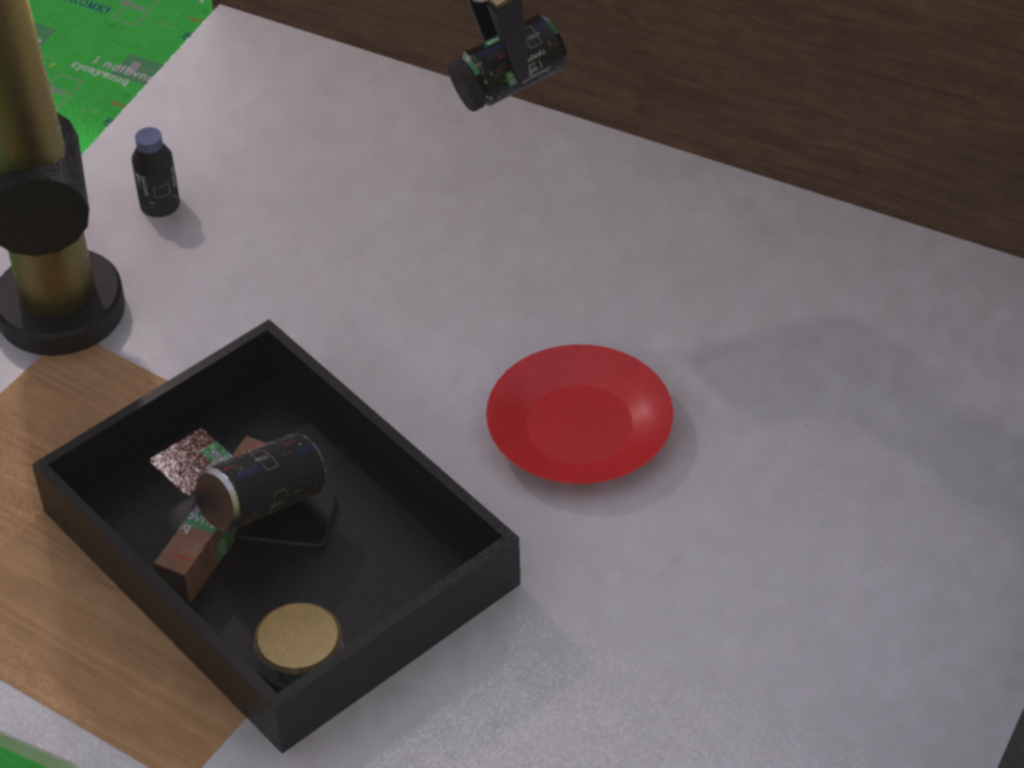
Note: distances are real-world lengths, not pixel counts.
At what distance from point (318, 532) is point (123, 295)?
0.41 metres

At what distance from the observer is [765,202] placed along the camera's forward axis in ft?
9.18

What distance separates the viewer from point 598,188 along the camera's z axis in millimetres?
2818

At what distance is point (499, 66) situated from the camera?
8.356 feet

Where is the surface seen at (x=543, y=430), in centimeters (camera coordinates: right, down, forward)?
(3.3, 4.9, 256.3)

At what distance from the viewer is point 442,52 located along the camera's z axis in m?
2.93

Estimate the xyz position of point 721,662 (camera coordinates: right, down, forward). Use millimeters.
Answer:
(203, 269, 2361)

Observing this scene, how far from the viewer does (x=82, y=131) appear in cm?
390.0

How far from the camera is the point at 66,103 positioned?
3947 millimetres

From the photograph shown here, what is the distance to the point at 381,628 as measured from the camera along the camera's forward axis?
230.3 centimetres

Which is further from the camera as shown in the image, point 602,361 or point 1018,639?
point 602,361

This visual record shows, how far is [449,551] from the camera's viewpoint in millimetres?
2456

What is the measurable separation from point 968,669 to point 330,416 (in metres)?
0.71

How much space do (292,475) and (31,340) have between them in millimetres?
391

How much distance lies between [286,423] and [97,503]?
21.6 cm

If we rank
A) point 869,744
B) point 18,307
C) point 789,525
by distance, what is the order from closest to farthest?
1. point 869,744
2. point 789,525
3. point 18,307

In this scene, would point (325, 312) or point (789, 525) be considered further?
point (325, 312)

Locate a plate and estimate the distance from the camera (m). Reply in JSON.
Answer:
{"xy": [579, 414], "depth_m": 2.577}
